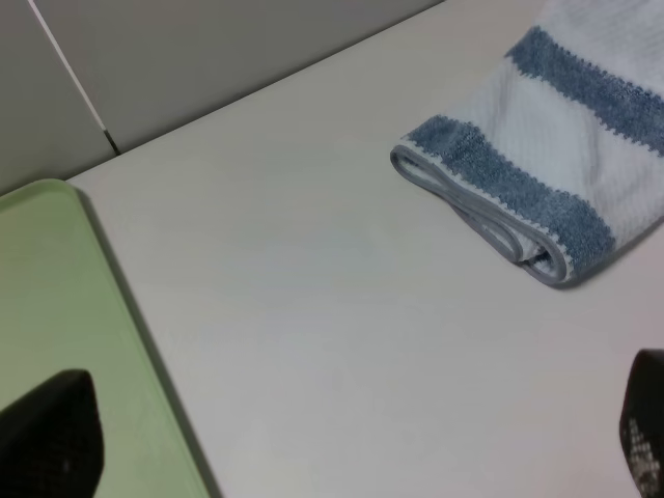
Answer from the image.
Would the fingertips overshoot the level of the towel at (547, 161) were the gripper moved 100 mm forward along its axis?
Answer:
no
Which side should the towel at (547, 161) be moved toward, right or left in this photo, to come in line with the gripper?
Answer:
left
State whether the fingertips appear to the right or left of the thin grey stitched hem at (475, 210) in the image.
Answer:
left
